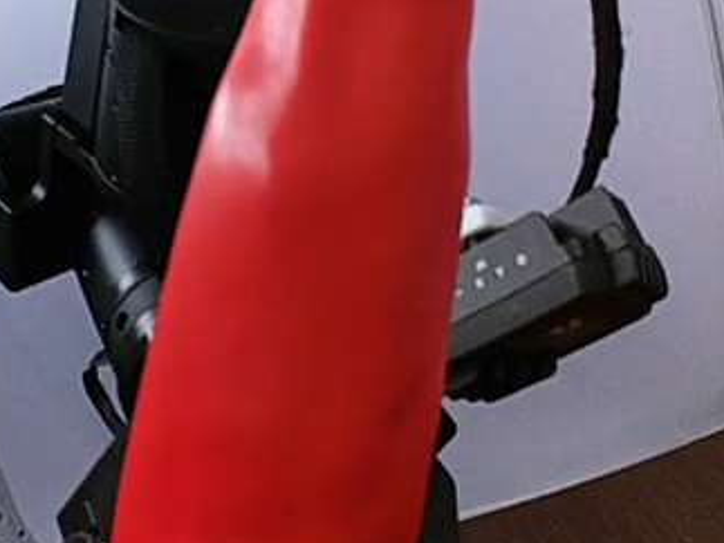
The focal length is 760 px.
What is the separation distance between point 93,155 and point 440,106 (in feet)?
0.58

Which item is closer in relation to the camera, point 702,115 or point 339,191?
point 339,191

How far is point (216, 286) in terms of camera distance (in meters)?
0.06

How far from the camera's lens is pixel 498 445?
785 mm

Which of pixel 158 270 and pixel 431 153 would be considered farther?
pixel 158 270

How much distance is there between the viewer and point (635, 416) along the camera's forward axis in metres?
0.81

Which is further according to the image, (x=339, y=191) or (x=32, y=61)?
(x=32, y=61)

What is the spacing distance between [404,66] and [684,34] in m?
0.77

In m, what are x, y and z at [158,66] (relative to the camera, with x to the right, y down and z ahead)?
(-0.052, -0.052, 0.184)

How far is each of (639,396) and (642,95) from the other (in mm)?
319

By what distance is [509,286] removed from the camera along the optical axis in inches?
5.90

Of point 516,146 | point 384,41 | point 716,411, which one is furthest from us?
point 716,411

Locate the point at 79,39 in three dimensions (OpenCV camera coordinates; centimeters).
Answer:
(-8.5, -7.0, 21.1)

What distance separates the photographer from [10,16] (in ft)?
2.04

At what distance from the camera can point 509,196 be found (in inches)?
28.58

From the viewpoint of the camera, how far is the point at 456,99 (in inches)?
2.47

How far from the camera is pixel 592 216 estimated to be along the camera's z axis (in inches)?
5.87

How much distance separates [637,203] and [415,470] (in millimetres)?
745

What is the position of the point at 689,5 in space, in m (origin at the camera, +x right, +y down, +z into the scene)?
(0.349, -0.261, 0.711)

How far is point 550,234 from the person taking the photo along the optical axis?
14.6cm

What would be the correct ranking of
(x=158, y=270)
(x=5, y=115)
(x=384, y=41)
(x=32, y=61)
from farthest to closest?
1. (x=32, y=61)
2. (x=5, y=115)
3. (x=158, y=270)
4. (x=384, y=41)

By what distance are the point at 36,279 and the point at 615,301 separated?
0.640 feet

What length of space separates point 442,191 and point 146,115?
0.484ft
